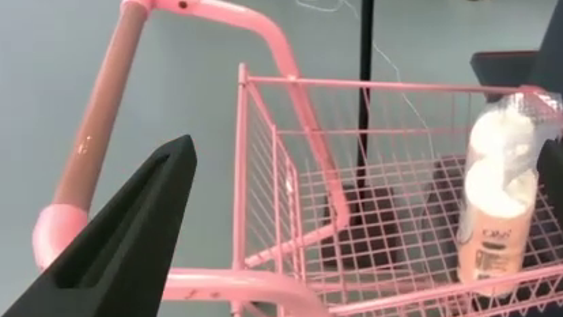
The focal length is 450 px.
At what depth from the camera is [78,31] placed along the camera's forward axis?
7.125ft

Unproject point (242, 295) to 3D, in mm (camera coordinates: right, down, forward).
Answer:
(-27, 102, 338)

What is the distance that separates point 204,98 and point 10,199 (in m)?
0.724

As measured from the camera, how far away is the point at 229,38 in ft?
6.804

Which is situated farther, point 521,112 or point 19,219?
point 19,219

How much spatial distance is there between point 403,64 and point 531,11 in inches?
32.01

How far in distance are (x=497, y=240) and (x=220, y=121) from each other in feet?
4.442

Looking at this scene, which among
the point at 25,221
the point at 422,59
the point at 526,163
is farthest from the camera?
the point at 422,59

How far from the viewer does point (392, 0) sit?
2187mm

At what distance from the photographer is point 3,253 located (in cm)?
142.6

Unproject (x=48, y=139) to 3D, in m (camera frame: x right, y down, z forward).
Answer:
(-0.820, -0.066, 1.731)

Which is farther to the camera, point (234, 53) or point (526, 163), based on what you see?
point (234, 53)

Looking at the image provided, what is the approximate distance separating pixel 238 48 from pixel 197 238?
95.6 centimetres

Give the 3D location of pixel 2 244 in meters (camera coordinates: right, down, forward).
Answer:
(-0.821, 0.257, 1.448)

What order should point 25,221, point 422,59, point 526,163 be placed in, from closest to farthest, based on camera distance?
point 526,163, point 25,221, point 422,59

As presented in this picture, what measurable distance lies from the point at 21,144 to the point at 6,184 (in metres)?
0.176

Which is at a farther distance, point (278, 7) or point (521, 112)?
point (278, 7)

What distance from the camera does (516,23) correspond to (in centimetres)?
202.9

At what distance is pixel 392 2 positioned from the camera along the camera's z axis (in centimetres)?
217.8

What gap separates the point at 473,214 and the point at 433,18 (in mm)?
1857

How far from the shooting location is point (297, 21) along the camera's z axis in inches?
84.01

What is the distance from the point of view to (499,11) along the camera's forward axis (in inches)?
82.67

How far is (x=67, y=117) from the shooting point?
70.95 inches
